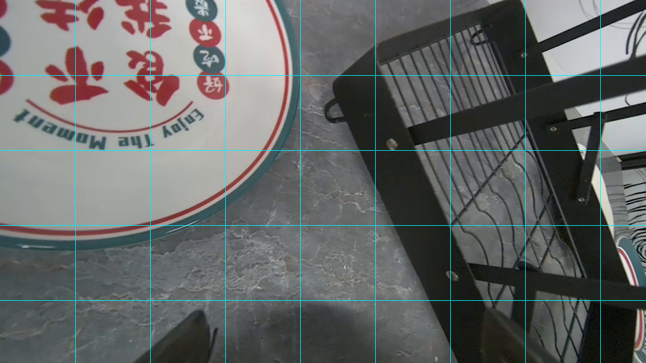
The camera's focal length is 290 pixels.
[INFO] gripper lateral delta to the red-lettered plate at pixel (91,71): left 13.0 centimeters
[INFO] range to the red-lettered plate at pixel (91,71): 15.1 centimeters
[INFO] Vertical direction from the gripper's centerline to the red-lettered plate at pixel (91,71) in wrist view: up
